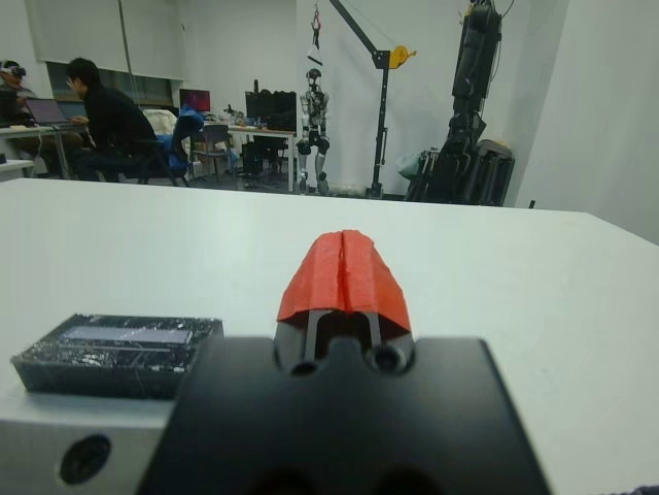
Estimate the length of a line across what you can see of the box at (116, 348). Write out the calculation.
True size ≈ 5.7 cm
Edge pixels: (115, 397), (118, 315)
Size in pixels = sqrt((118 - 115)^2 + (397 - 315)^2) = 82 px
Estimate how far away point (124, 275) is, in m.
0.33
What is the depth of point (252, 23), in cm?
317.6
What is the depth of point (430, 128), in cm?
297.3
